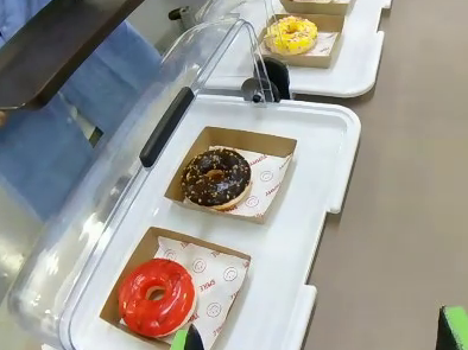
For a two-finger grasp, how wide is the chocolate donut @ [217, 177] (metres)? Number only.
0.089
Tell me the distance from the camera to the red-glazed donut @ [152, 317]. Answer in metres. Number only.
0.439
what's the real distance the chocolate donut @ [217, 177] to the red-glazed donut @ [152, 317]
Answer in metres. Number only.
0.200
